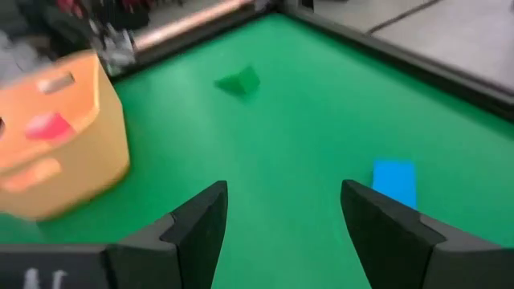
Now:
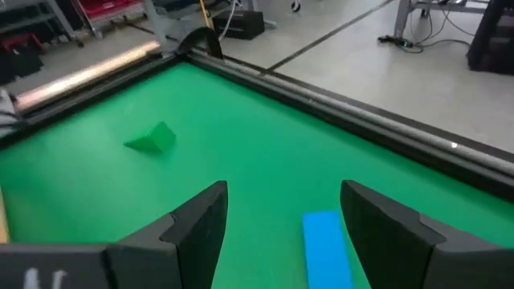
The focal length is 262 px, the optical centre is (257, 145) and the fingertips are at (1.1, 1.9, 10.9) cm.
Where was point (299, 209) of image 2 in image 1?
[373, 158]
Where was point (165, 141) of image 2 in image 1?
[250, 84]
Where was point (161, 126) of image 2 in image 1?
[248, 70]
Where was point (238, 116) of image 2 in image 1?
[322, 67]
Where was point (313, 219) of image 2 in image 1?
[385, 168]
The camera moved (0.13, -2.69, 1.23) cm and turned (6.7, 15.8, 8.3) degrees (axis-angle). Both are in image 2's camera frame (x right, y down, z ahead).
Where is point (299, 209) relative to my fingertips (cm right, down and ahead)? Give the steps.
Match in image 1: (373, 158)
Lens distortion: small
With the camera's turn undone = (373, 158) rotated by (-6.7, -15.8, -8.3) degrees = (298, 176)
Disparity in y = 176 - 209 = -33 px
Pixels from centre = 176 - 145 = 31 px
Depth = (focal length * move down - pixels from centre * move ahead) / disparity = (262 * (-2.69) - 31 * 1.23) / (-33) = (-704.78 - 38.13) / (-33) = -742.91 / (-33) = 22.5 cm
Right of the camera = (x - centre x) * depth / focal length = (299 - 257) * 22.5 / 262 = 3.6 cm
Down from the camera = (y - centre y) * depth / focal length = (209 - 145) * 22.5 / 262 = 5.5 cm
From the fingertips = (right, down, depth) - fingertips = (3.6, 5.5, 22.5) - (1.1, 1.9, 10.9) = (2.5, 3.6, 11.6) cm
Between the fingers? no
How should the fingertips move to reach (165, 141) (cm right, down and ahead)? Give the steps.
Match in image 1: (250, 84)
Lens distortion: small
With the camera's turn undone = (250, 84) rotated by (-6.7, -15.8, -8.3) degrees = (169, 120)
Disparity in y = 120 - 141 = -21 px
Pixels from centre = 120 - 145 = -25 px
Depth = (focal length * move down - pixels from centre * move ahead) / disparity = (262 * (-2.69) - (-25) * 1.23) / (-21) = (-704.78 - (-30.75)) / (-21) = -674.03 / (-21) = 32.1 cm
Right of the camera = (x - centre x) * depth / focal length = (165 - 257) * 32.1 / 262 = -11.3 cm
Down from the camera = (y - centre y) * depth / focal length = (141 - 145) * 32.1 / 262 = -0.5 cm
From the fingertips = (right, down, depth) - fingertips = (-11.3, -0.5, 32.1) - (1.1, 1.9, 10.9) = (-12.4, -2.4, 21.2) cm
Between the fingers? no
